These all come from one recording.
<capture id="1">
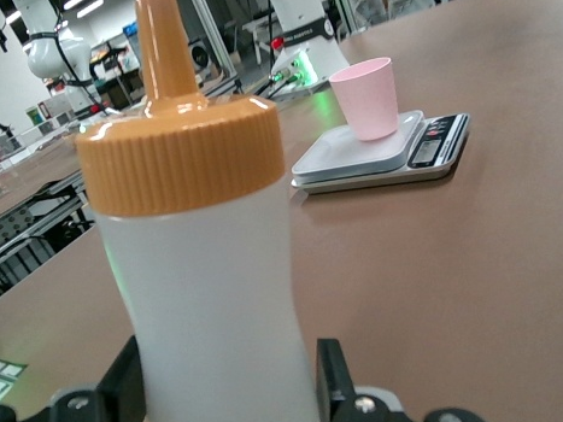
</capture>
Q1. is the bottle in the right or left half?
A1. left

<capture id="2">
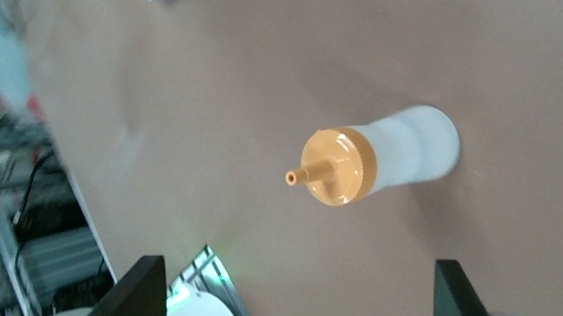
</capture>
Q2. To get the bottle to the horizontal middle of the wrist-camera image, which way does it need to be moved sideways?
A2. left

